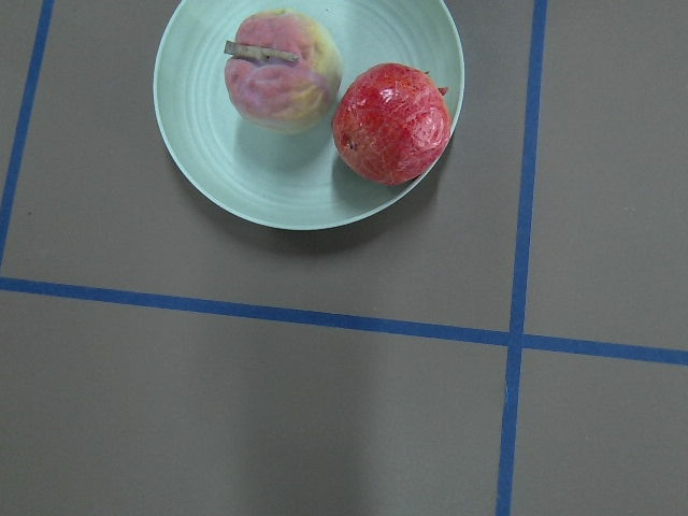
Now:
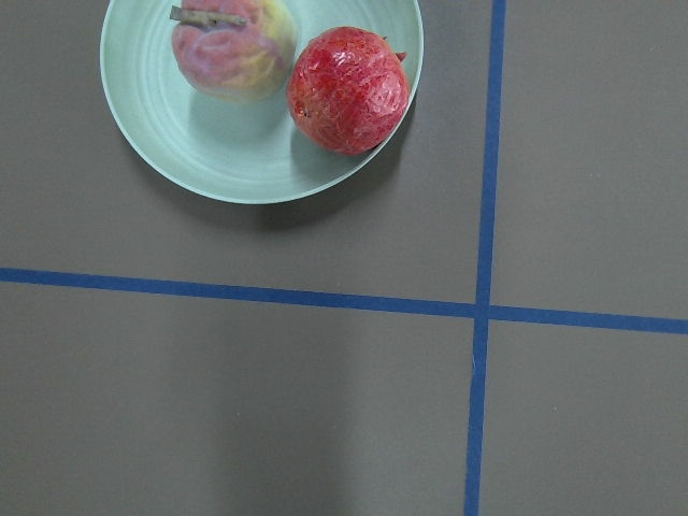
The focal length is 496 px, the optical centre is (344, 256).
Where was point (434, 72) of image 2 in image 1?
[473, 105]
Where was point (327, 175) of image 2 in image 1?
[367, 204]
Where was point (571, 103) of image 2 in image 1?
[607, 138]
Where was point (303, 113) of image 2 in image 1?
[349, 146]
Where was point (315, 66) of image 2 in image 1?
[363, 101]
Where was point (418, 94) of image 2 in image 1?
[457, 126]
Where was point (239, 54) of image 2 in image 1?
[290, 88]
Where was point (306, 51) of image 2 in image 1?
[354, 86]
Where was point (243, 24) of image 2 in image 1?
[295, 60]
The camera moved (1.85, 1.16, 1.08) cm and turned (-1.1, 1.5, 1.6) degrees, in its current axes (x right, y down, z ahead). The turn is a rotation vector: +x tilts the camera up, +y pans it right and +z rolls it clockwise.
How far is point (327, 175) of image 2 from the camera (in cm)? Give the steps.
Same point in image 1: (367, 204)
Lens distortion: small
With the camera's turn undone = (367, 204) rotated by (1.1, -1.5, -1.6) degrees = (352, 194)
Parallax in x = 352 − 327 = 25 px
Pixels from centre = 352 − 344 = 8 px
Depth = (focal length × move right − pixels from centre × move ahead) ÷ parallax = (496 × 1.85 − 8 × 1.08) ÷ 25 = (917.6 − 8.64) ÷ 25 = 908.96 ÷ 25 = 36.4 cm
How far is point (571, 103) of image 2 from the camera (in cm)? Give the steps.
Same point in image 1: (607, 138)
Lens distortion: small
With the camera's turn undone = (607, 138) rotated by (1.1, -1.5, -1.6) degrees = (588, 122)
Parallax in y = 122 − 103 = 19 px
Pixels from centre = 122 − 256 = -134 px
Depth = (focal length × move down − pixels from centre × move ahead) ÷ parallax = (496 × 1.16 − (-134) × 1.08) ÷ 19 = (575.36 − (-144.72)) ÷ 19 = 720.08 ÷ 19 = 37.9 cm
